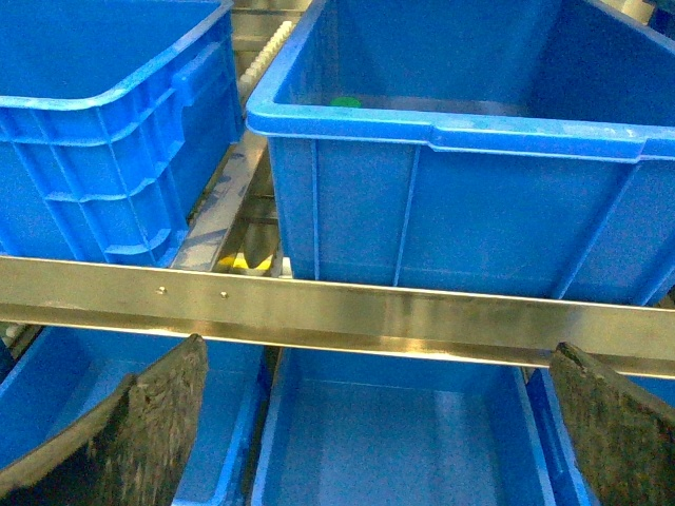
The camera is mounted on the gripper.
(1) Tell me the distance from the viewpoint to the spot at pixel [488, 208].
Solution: 29.6 cm
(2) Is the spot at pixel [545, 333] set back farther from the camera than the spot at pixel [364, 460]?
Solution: no
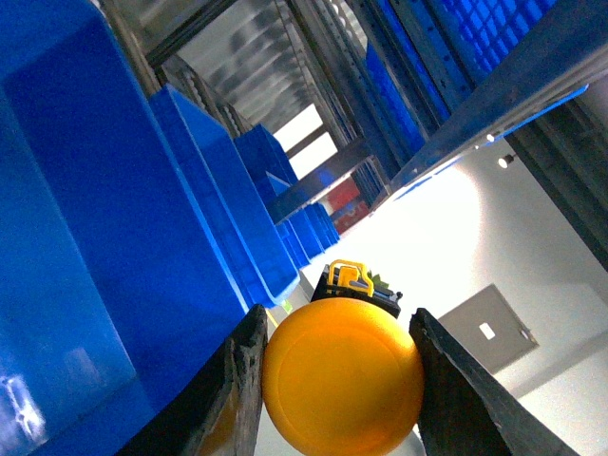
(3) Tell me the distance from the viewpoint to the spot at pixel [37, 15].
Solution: 42.8 cm
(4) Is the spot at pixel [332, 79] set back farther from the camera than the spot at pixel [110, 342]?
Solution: yes
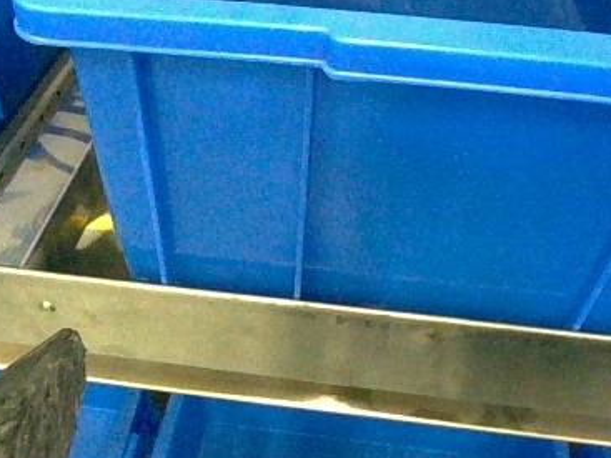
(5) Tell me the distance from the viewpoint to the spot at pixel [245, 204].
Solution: 28.9 cm
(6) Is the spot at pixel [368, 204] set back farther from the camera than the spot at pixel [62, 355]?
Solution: yes
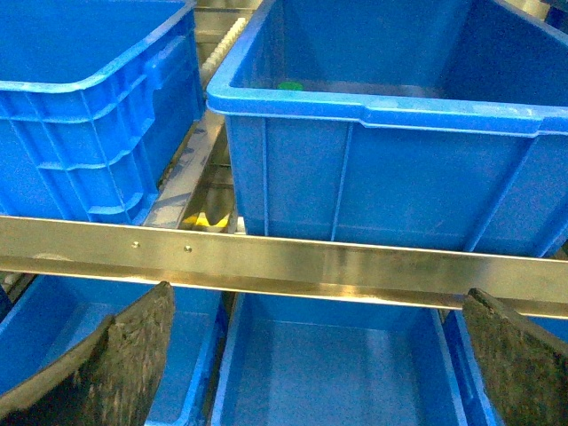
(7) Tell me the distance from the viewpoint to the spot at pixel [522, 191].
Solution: 30.3 cm
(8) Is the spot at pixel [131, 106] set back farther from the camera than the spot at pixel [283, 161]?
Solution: yes
